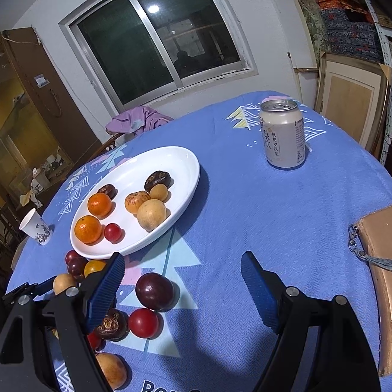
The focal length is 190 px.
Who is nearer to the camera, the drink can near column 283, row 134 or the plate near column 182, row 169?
The drink can sits closer.

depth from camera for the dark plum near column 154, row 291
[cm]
Its depth is about 15.3 centimeters.

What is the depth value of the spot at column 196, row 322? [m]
Roughly 0.145 meters from the viewpoint.

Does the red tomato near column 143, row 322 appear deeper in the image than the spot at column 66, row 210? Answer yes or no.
No.

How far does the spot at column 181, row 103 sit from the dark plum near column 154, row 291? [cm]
I get 135.7 centimeters.

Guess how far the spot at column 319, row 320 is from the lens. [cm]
I'd estimate 5.5 centimeters.

